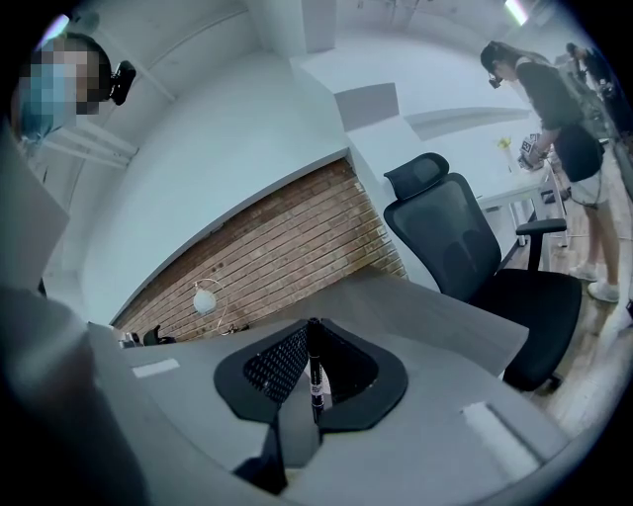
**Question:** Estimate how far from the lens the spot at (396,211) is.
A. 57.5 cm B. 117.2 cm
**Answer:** A

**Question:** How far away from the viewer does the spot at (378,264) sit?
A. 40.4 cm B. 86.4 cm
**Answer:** B

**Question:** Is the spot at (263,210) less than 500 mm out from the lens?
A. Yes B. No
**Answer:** B

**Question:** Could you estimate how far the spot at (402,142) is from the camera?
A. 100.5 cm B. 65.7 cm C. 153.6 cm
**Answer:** B

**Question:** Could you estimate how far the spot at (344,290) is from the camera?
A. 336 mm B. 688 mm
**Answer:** B

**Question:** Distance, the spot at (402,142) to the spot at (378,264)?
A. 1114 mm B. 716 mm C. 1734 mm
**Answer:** B

